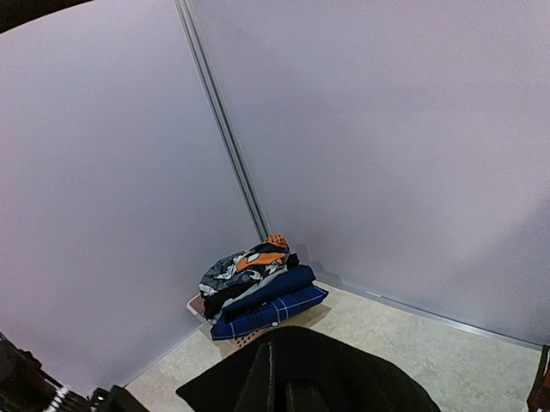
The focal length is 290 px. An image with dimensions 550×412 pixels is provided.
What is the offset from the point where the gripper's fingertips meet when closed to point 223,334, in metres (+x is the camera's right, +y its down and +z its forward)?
(-0.116, 0.224, 0.486)

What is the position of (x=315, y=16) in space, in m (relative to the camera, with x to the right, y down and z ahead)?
(0.072, -0.344, 0.457)

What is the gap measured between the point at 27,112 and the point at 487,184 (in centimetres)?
90.8

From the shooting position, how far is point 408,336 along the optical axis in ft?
1.889

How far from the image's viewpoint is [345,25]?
429 millimetres

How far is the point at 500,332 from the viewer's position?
1.549 feet

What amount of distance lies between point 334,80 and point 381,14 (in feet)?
0.522

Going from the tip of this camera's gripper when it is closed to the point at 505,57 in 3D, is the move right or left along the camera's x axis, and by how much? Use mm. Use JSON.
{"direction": "right", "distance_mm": 311}

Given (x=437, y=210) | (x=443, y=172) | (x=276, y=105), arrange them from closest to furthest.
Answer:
(x=443, y=172) → (x=437, y=210) → (x=276, y=105)

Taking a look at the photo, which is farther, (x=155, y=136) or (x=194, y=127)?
(x=194, y=127)

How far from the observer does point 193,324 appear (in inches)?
31.78

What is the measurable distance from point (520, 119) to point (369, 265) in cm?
48.7

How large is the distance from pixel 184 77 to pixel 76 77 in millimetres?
289

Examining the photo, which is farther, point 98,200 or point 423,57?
point 98,200

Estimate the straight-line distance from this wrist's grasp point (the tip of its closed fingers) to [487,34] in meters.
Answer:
0.446

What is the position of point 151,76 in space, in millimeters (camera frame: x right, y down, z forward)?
(-318, -326, 652)

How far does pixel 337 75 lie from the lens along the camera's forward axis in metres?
0.497

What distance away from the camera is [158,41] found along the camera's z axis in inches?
25.29

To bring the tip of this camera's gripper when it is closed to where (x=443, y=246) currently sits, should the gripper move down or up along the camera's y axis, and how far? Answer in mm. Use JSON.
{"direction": "down", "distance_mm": 30}

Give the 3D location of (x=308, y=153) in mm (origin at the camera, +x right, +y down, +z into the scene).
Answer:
(73, -117, 652)

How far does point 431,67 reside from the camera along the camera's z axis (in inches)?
14.48

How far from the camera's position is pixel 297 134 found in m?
0.647

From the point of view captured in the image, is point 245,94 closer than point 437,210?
No

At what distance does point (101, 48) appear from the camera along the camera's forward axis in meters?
0.548

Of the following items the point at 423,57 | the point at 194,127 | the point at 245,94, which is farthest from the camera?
the point at 194,127

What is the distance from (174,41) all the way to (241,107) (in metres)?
0.267

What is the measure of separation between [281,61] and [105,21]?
45.5cm
